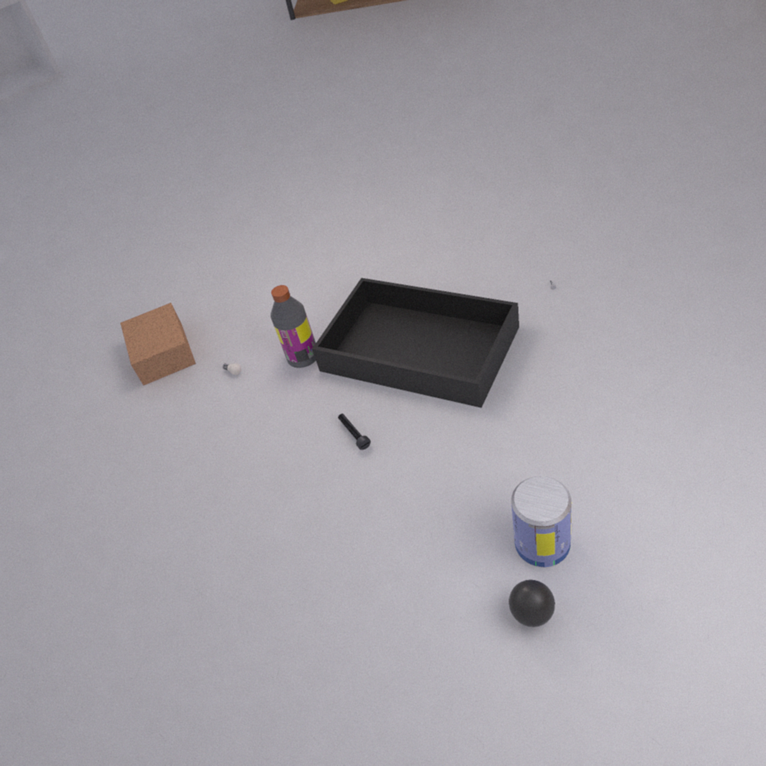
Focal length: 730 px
Input: how far away is the ball located at (x=531, y=603) from the bin located at (x=419, y=340)
[feet]
Output: The distance is about 1.8 feet.
Input: Quick check: how far is the can located at (x=541, y=521) from the bottle located at (x=292, y=328) (feet)?
Output: Roughly 1.8 feet.
Input: distance from the surface at (x=605, y=362) to the surface at (x=58, y=301) (feet)?
Output: Best guess: 3.8 feet.
